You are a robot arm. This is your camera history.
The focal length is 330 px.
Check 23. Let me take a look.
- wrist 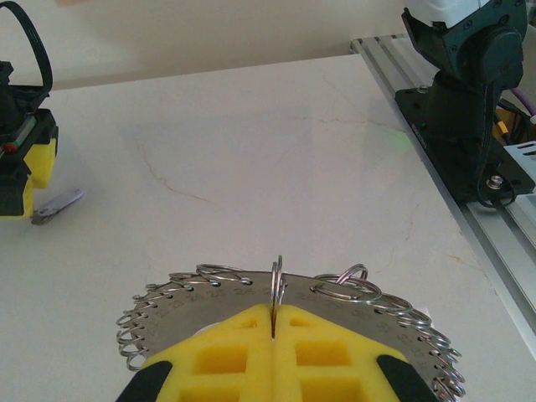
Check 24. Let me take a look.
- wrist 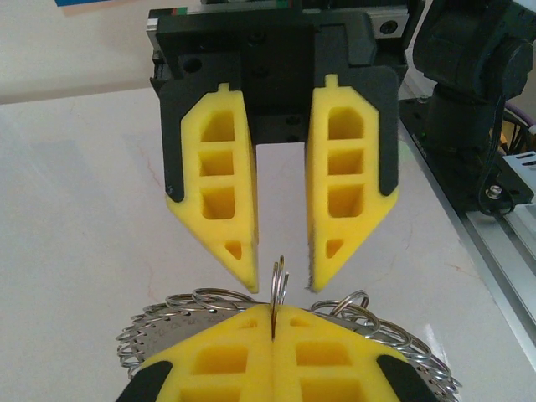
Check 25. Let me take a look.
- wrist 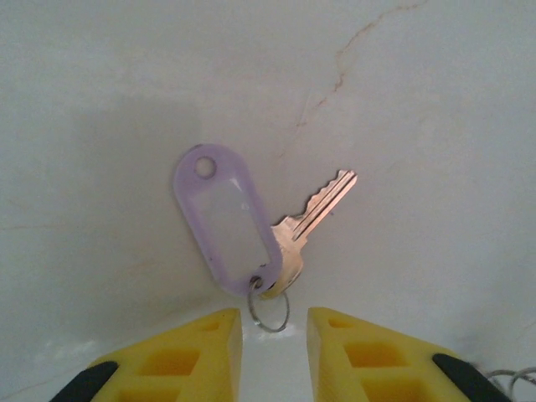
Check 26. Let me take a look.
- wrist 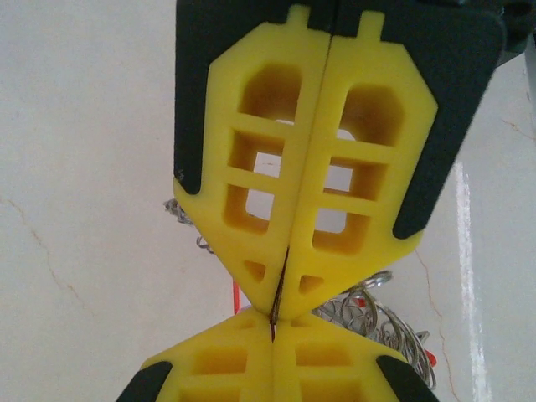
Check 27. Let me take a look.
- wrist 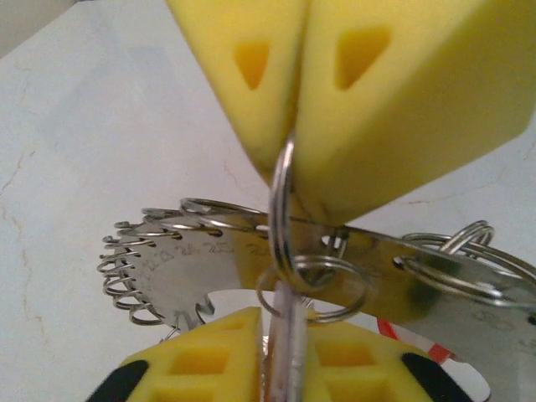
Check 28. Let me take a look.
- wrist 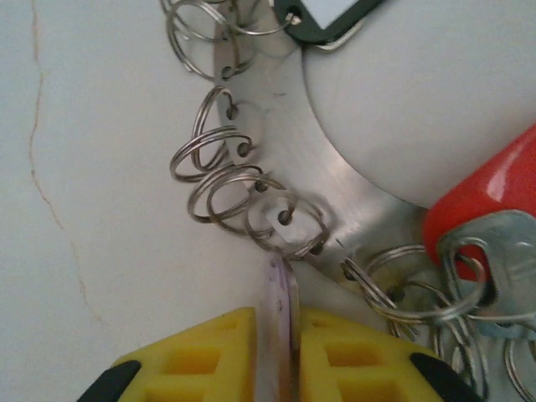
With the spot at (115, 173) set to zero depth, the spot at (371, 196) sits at -2.9cm.
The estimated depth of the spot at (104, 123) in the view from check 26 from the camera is 30.6cm.
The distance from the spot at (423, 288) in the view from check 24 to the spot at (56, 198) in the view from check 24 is 39.2cm.
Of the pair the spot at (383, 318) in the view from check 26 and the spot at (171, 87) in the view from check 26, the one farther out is the spot at (171, 87) in the view from check 26.
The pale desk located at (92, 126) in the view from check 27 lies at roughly 34.4cm from the camera.
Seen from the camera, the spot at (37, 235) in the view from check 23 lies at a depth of 32.7cm.
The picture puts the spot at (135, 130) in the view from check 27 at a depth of 32.6cm.
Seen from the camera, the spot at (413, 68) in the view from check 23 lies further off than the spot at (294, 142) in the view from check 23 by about 9.6cm.
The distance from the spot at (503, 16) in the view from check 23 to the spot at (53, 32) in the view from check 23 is 66.4cm.
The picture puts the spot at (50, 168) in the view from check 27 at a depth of 30.9cm.
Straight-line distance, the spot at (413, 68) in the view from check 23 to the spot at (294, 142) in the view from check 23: 24.4cm.
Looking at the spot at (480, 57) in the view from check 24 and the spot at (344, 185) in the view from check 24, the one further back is the spot at (480, 57) in the view from check 24.
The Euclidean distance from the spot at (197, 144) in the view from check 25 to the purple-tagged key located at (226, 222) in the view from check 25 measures 2.5cm.
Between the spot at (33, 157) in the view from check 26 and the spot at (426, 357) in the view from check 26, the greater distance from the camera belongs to the spot at (33, 157) in the view from check 26.
